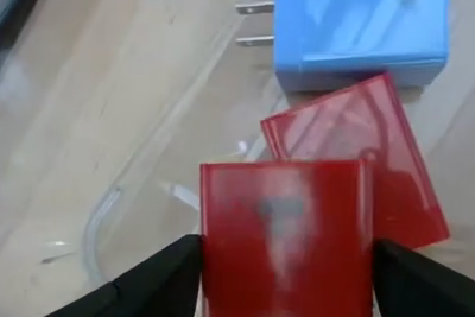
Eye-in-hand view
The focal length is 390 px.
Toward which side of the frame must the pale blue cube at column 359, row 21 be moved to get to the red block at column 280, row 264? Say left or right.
left
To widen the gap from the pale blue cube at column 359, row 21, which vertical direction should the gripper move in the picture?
down
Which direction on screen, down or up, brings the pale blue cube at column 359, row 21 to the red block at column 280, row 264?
down
